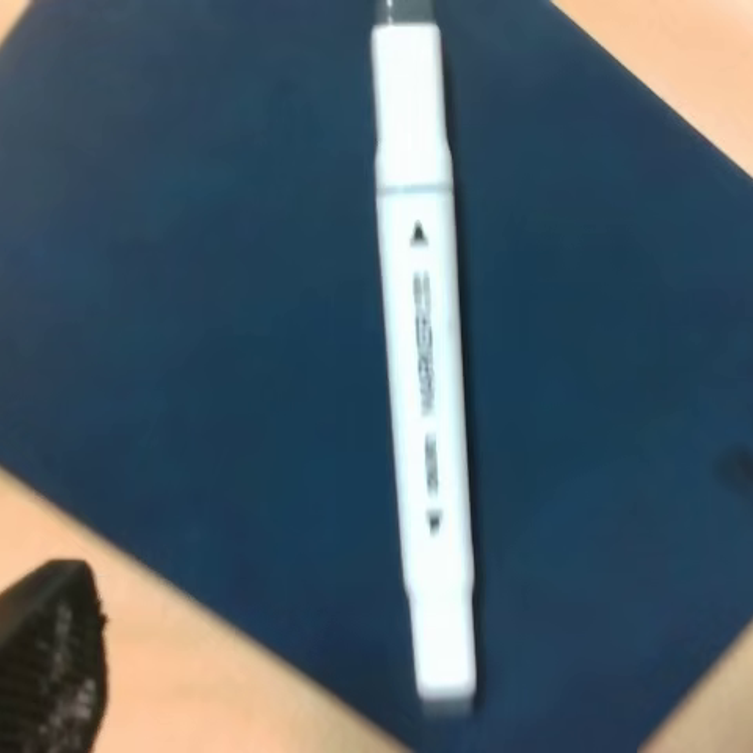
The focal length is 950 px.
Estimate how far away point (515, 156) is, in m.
0.199
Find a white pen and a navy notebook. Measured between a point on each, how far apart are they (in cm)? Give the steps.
White pen: pixel (424, 361), depth ≈ 19.1 cm
Navy notebook: pixel (187, 314), depth ≈ 20.5 cm
Gap in the image plane ≈ 5.2 cm
Depth gap = 20.5 - 19.1 = 1.4 cm
Straight-line distance = sqrt(gap in the image plane^2 + depth gap^2) = sqrt(5.2^2 + 1.4^2) = 5.4 cm
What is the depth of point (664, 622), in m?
0.222
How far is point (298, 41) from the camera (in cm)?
19.4
